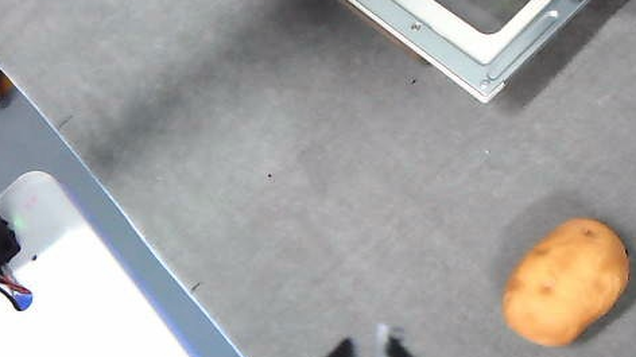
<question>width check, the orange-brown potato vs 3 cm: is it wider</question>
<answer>yes</answer>
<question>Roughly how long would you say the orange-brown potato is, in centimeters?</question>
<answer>around 8.9 cm</answer>
